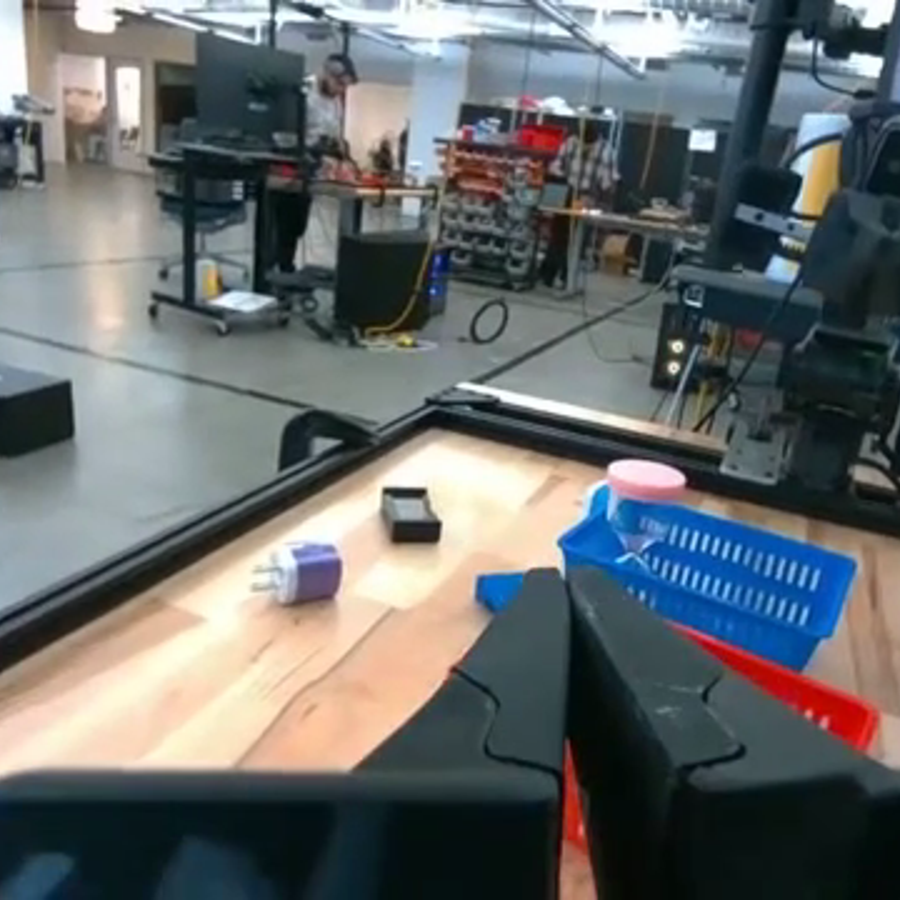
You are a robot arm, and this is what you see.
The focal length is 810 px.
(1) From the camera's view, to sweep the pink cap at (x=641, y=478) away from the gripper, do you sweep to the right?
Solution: Yes
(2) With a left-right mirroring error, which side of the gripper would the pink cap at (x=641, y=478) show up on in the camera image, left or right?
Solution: Left
